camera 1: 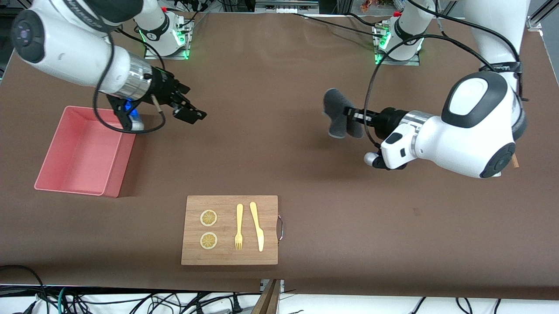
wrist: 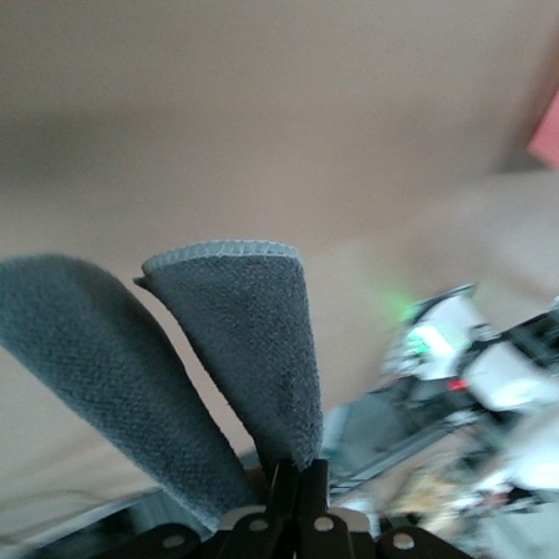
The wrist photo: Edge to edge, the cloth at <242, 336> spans 3.8 cm.
